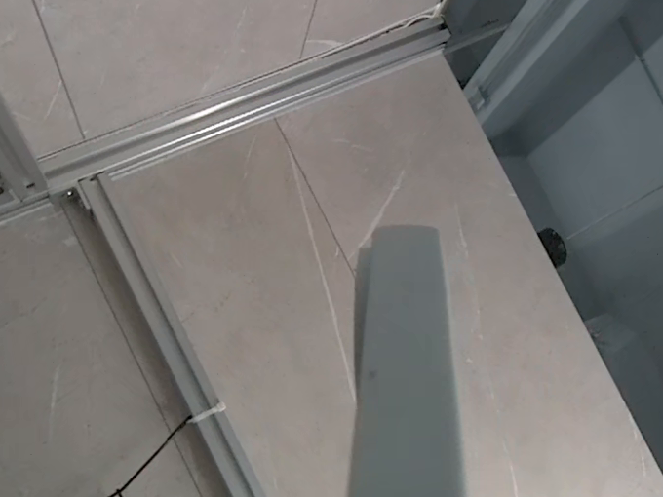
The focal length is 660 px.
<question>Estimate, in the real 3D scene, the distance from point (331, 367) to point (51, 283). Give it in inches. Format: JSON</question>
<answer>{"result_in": 12.0}</answer>
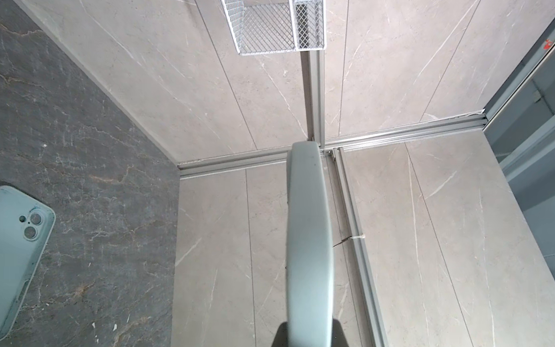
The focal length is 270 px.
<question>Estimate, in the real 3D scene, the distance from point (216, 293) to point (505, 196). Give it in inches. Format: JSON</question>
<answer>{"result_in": 32.9}</answer>
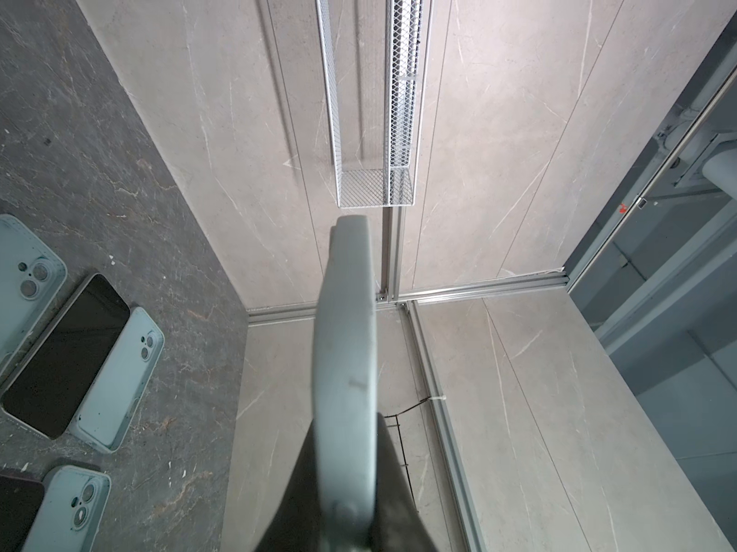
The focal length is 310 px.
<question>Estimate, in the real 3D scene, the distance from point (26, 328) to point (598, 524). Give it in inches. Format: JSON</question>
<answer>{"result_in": 36.6}</answer>
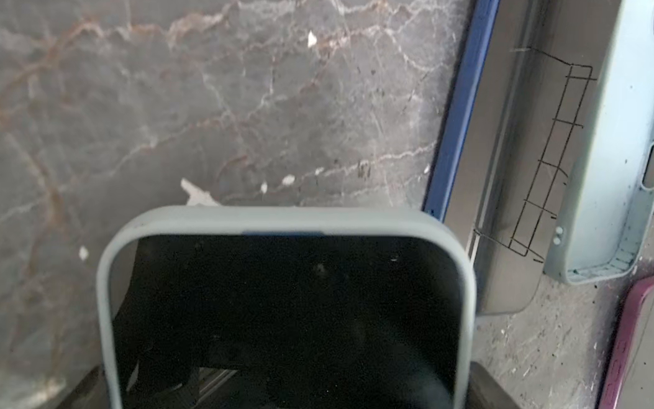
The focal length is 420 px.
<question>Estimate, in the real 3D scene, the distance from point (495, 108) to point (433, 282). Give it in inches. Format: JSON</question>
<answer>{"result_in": 3.2}</answer>
